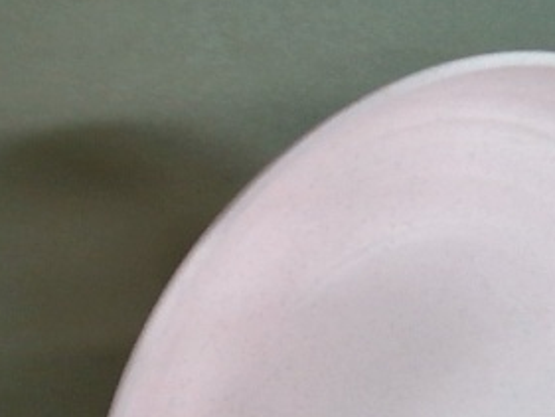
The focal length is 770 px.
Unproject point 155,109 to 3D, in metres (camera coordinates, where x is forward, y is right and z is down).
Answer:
(0.262, -0.042, -0.033)

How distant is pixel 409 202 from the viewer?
17.8 cm

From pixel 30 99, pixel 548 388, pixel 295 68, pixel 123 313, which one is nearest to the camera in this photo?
pixel 548 388

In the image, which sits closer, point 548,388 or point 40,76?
point 548,388

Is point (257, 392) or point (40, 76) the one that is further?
point (40, 76)

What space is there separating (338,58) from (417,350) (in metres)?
0.136

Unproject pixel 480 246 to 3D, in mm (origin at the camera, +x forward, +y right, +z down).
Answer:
(190, 47, 9)

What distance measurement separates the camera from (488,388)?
0.201 m

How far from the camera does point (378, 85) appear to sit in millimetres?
302

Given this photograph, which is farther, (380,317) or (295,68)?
(295,68)

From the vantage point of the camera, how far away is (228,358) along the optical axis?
169 mm

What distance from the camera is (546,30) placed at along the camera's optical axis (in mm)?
331

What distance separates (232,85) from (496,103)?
12.1cm

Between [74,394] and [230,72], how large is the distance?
0.126m

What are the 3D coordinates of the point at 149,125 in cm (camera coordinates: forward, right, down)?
(26.1, -4.4, -2.8)

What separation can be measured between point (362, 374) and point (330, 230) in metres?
0.039

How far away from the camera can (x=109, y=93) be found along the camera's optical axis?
254 millimetres

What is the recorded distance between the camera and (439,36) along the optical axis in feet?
1.015

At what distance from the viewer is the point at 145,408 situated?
157 millimetres

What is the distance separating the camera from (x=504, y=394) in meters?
0.203

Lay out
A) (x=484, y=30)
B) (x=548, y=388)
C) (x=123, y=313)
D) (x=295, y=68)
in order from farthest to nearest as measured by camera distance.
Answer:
(x=484, y=30) > (x=295, y=68) > (x=123, y=313) > (x=548, y=388)

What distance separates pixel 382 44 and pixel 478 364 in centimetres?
14.3
